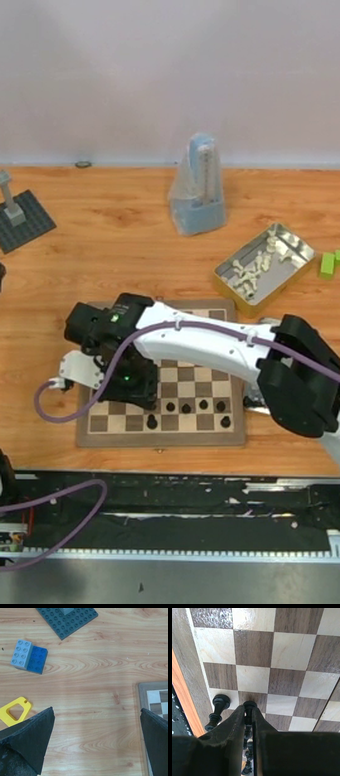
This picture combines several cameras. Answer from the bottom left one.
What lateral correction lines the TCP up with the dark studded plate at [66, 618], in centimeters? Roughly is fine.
9 cm to the left
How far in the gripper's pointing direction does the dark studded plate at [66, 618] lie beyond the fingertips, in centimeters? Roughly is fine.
33 cm
